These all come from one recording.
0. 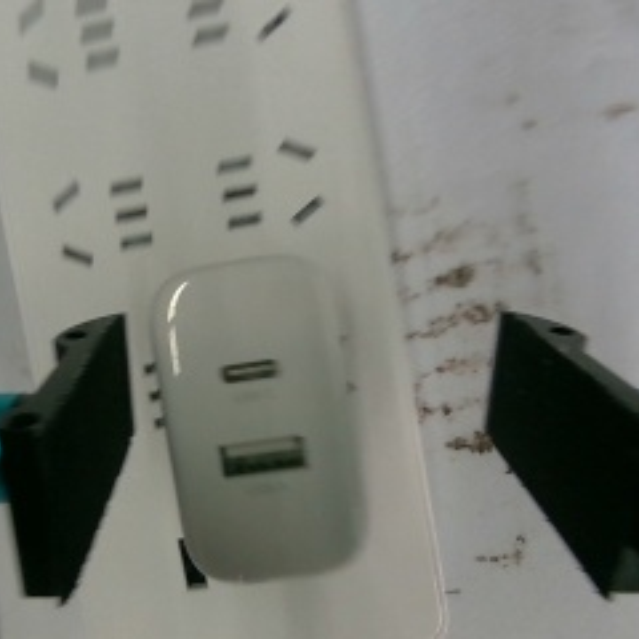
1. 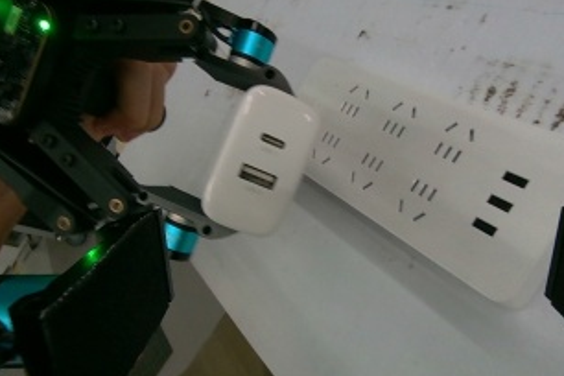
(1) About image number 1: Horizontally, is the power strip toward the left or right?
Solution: right
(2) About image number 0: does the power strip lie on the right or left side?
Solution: left
